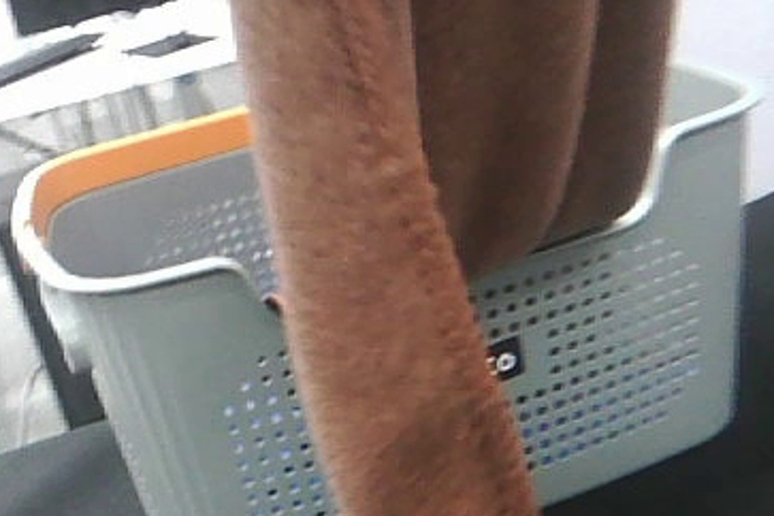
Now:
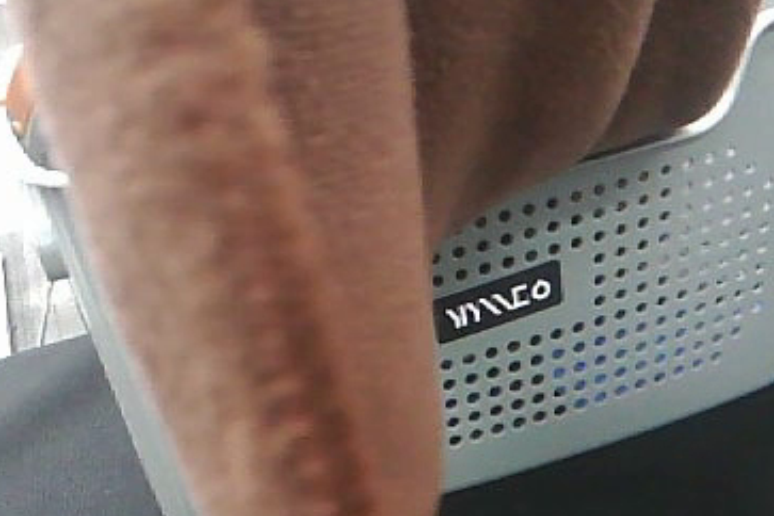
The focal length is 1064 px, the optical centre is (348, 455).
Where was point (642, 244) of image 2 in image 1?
[589, 320]
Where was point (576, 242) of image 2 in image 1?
[532, 320]
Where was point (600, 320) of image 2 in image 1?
[558, 387]
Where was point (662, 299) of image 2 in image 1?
[610, 366]
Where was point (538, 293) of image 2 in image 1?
[503, 364]
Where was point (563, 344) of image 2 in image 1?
[528, 408]
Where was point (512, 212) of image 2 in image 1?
[477, 297]
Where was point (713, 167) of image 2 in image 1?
[644, 253]
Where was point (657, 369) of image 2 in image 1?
[611, 428]
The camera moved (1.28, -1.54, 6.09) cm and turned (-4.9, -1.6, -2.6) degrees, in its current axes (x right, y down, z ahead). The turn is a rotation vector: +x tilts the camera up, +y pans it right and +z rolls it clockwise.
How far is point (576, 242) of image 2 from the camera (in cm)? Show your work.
In image 1: (532, 320)
Lens distortion: small
Without the rotation = (532, 320) rotated by (4.9, 1.6, 2.6) degrees = (574, 235)
Parallax in y = 235 − 242 = -7 px, too small to triangulate
Depth by eye ≈ 40.8 cm
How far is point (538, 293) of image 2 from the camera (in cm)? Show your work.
In image 1: (503, 364)
Lens distortion: small
Without the rotation = (503, 364) rotated by (4.9, 1.6, 2.6) degrees = (541, 279)
Parallax in y = 279 − 293 = -14 px
Pixels from centre = 279 − 455 = -176 px
Depth = (focal length × move down − pixels from centre × move ahead) ÷ parallax = (1064 × (-1.54) − (-176) × 6.09) ÷ (-14) = (-1638.56 − (-1071.84)) ÷ (-14) = -566.72 ÷ (-14) = 40.5 cm
